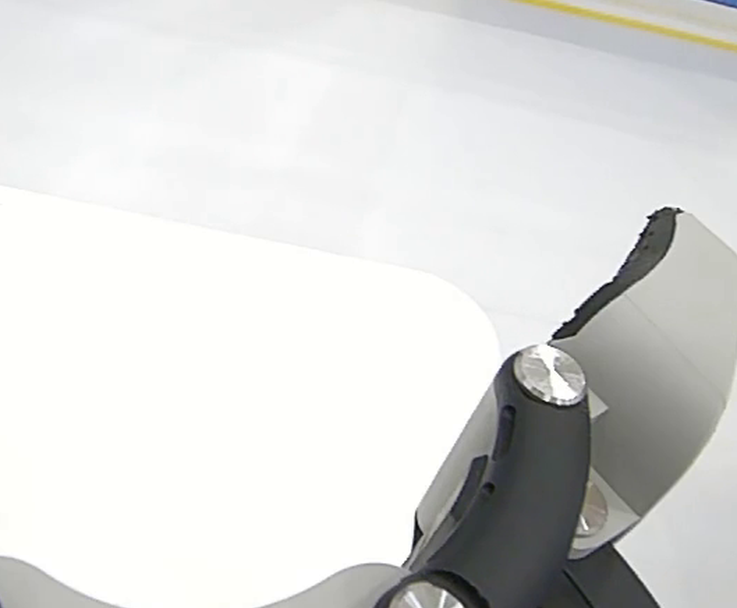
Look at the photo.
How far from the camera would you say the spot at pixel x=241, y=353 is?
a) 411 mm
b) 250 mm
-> a
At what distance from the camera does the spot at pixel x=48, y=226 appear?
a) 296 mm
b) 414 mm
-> b
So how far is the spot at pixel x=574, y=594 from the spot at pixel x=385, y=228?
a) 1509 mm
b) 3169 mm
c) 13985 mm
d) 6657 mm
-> a
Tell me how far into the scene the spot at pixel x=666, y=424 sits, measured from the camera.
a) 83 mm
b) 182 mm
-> a
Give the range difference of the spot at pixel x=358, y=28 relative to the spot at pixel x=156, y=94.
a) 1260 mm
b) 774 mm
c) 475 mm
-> c
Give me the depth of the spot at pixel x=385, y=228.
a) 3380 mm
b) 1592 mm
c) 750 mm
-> b
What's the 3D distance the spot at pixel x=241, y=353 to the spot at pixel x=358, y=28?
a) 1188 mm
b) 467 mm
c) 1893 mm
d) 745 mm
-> c
